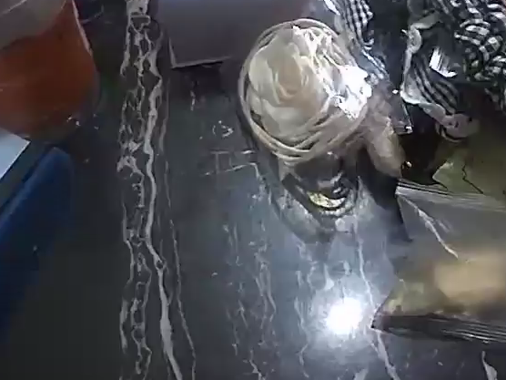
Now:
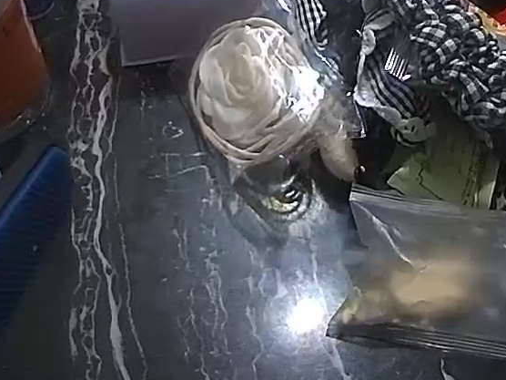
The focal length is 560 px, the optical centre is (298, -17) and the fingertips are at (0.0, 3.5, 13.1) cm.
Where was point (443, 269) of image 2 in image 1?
[486, 262]
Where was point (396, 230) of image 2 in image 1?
[441, 223]
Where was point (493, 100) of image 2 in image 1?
out of view
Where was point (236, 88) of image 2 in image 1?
[284, 88]
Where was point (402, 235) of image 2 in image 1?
[447, 228]
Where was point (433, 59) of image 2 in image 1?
[477, 56]
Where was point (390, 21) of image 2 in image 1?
[435, 20]
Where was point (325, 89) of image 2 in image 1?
[372, 87]
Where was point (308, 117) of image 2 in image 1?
[356, 114]
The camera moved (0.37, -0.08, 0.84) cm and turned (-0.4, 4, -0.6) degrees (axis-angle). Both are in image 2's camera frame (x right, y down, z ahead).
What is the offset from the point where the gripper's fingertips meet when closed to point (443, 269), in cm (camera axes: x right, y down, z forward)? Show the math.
Same point in image 1: (486, 262)
Lens distortion: too large to triangulate
Estimated depth ≈ 19.8 cm
Right of the camera ≈ 5.8 cm
Down from the camera ≈ 11.5 cm
Offset = (right, down, depth) − fingertips = (5.8, 11.5, 19.8) − (0.0, 3.5, 13.1) = (5.8, 8.0, 6.7) cm
If I closed now, would that point be between the fingertips? no
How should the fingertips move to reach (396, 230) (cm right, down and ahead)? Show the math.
Same point in image 1: (441, 223)
Lens distortion: too large to triangulate
Estimated depth ≈ 20.6 cm
Right of the camera ≈ 3.9 cm
Down from the camera ≈ 9.8 cm
Offset = (right, down, depth) − fingertips = (3.9, 9.8, 20.6) − (0.0, 3.5, 13.1) = (3.9, 6.3, 7.5) cm
If I closed now, would that point be between the fingertips? no
